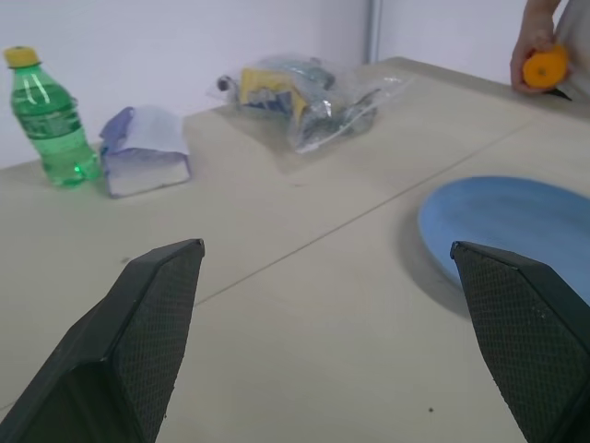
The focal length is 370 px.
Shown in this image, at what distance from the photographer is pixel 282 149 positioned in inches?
20.29

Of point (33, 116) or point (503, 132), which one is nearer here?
point (33, 116)

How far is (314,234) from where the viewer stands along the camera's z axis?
1.198 feet

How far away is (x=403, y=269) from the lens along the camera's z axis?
321 mm

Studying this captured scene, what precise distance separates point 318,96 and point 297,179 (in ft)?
0.395

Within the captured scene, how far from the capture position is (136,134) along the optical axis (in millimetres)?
449

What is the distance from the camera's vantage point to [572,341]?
0.196 ft

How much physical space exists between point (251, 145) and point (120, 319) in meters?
0.485

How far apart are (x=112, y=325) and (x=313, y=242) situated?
0.300 metres

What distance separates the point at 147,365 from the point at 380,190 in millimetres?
384

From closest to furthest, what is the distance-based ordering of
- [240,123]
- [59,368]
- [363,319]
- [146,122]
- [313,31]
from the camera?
[59,368] → [363,319] → [146,122] → [240,123] → [313,31]

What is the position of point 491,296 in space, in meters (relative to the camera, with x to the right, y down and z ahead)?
(0.045, 0.017, 0.083)

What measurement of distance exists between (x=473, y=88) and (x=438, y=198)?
45.0 cm

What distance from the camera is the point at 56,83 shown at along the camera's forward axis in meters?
0.410

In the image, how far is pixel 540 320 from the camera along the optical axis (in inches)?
2.61

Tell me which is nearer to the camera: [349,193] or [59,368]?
[59,368]

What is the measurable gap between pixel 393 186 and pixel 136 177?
303 millimetres

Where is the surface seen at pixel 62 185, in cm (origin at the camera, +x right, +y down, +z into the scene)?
(-29.8, -4.6, 45.9)

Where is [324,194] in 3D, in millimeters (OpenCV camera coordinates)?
(33, -32, 423)

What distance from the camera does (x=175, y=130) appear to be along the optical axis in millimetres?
479

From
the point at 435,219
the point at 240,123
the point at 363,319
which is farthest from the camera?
the point at 240,123

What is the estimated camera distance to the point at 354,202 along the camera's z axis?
407 mm

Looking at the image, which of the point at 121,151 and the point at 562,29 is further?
the point at 562,29
